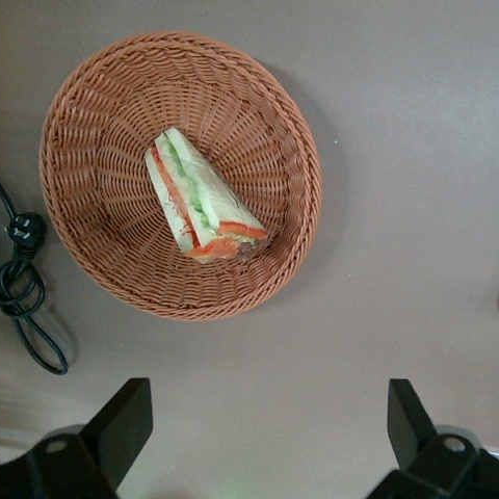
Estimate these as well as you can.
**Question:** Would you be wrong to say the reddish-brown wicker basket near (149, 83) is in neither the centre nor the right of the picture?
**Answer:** no

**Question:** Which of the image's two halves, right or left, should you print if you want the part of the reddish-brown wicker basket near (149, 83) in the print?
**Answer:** left

